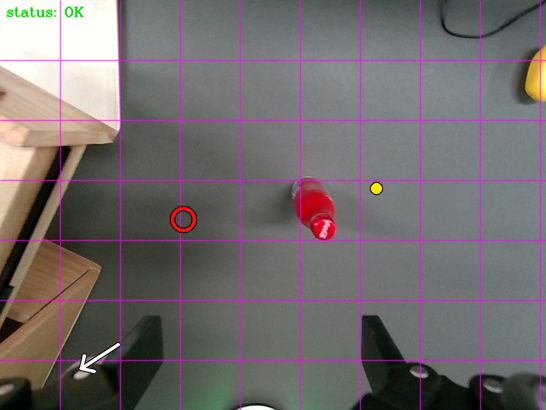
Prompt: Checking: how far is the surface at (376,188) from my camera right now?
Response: 56.7 cm

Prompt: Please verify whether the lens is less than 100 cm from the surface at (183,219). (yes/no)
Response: yes

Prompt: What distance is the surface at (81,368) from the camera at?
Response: 12.6 cm

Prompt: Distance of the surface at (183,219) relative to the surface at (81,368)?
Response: 45.7 cm

